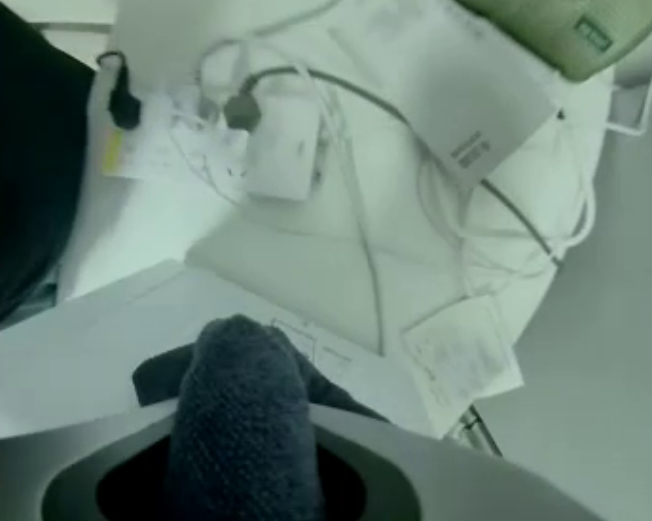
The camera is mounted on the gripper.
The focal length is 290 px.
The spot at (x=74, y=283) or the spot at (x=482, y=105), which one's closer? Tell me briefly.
The nearer one is the spot at (x=482, y=105).

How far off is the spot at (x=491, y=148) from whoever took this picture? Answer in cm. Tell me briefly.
23.2 centimeters or so.

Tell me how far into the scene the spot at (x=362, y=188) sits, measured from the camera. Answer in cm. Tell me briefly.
Depth: 26.7 centimeters.

